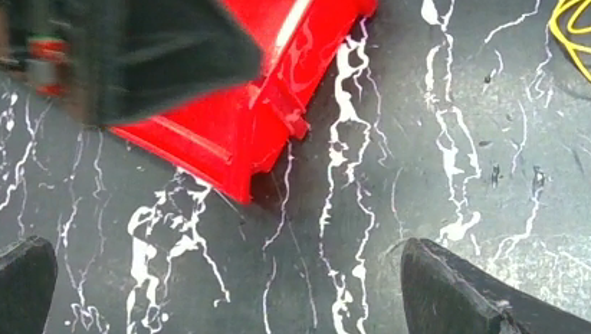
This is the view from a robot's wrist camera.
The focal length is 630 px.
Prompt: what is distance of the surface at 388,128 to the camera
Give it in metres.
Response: approx. 0.372 m

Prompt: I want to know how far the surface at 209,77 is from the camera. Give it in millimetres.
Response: approx. 233 mm

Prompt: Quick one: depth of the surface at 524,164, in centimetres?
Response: approx. 34.2 cm

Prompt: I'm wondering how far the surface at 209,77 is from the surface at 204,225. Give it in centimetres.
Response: approx. 17.3 cm

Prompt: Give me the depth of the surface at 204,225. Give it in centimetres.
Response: approx. 38.9 cm

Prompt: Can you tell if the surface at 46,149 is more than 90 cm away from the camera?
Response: nope

